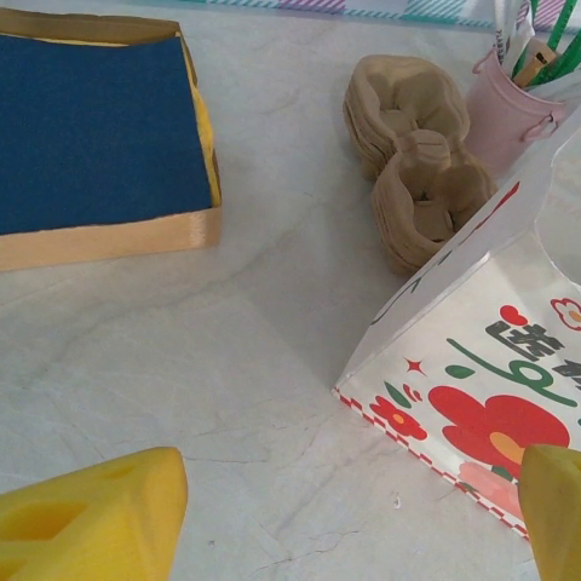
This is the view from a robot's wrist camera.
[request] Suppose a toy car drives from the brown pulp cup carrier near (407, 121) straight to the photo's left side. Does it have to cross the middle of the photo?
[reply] Yes.
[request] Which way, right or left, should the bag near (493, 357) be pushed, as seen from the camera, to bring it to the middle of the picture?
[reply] Left.
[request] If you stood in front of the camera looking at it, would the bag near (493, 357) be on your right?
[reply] No.
